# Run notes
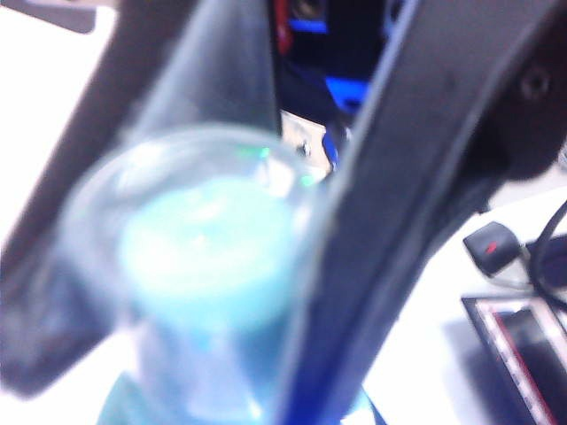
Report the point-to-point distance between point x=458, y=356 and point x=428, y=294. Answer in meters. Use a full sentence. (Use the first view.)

The real-world distance between point x=458, y=356 and point x=428, y=294 is approximately 0.067 metres.

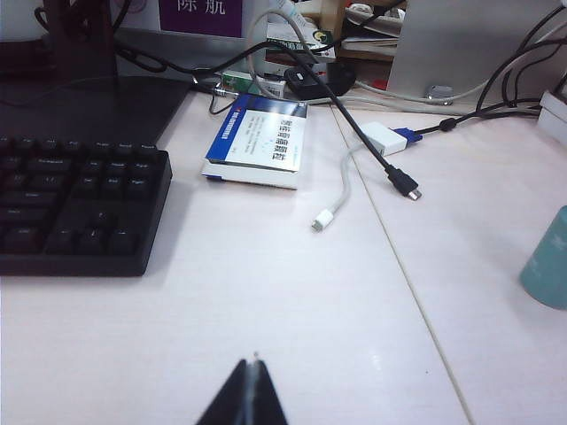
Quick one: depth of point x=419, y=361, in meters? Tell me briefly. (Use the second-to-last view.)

In camera coordinates, point x=419, y=361 has a depth of 0.371 metres.

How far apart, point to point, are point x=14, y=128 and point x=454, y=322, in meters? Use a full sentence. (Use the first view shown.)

The real-world distance between point x=14, y=128 and point x=454, y=322 is approximately 0.433 metres.

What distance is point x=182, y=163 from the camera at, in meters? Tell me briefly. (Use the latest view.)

The depth at point x=182, y=163 is 0.426 metres.

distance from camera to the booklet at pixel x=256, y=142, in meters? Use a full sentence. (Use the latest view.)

Seen from the camera, the booklet at pixel x=256, y=142 lies at a depth of 0.444 metres.

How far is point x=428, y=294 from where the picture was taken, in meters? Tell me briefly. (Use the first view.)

The picture puts point x=428, y=294 at a depth of 0.437 metres.

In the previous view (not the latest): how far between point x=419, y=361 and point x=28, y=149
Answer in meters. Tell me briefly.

The distance separating point x=419, y=361 and point x=28, y=149 is roughly 0.357 metres.

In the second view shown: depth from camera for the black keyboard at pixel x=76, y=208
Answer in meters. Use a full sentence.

Relative to the camera, the black keyboard at pixel x=76, y=208 sits at a depth of 0.296 metres.

